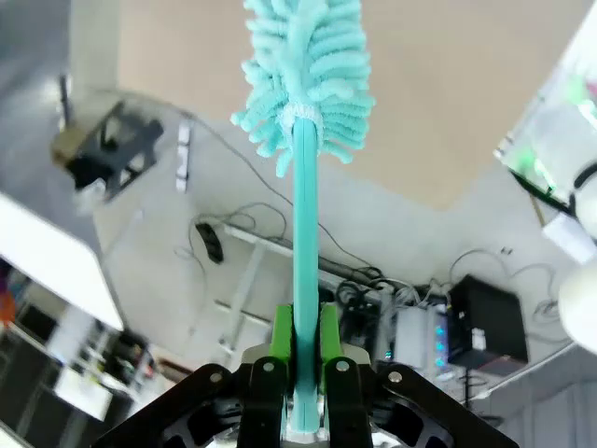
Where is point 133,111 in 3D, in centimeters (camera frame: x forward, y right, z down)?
(161.0, -92.3, -64.2)

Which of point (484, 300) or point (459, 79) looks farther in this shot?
point (484, 300)

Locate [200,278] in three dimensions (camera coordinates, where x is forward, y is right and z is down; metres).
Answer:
(2.586, -0.820, 0.388)

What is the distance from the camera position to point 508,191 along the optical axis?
1379mm

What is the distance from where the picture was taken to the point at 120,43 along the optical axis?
0.428 m

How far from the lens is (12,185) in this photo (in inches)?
96.36

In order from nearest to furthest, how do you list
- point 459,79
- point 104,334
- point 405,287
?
point 459,79, point 405,287, point 104,334

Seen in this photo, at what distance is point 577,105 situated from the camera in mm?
426

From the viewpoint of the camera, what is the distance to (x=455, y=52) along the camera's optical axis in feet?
1.149

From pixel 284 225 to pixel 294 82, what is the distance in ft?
5.900

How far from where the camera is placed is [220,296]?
8.823 feet

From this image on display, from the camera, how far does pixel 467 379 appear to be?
2295mm

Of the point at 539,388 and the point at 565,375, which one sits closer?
the point at 565,375

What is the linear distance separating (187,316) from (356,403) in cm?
343.5

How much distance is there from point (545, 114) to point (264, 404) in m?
0.636

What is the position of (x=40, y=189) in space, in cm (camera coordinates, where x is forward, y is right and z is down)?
(237.2, -235.5, -35.5)

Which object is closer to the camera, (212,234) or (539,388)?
(212,234)

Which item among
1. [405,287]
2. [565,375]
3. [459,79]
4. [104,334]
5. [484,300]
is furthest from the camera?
[104,334]

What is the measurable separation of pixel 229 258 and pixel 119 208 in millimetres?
909

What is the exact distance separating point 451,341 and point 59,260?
6.366 ft

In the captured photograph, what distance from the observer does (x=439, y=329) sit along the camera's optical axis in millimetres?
1930

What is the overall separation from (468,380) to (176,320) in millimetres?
2864

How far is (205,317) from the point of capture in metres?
3.063
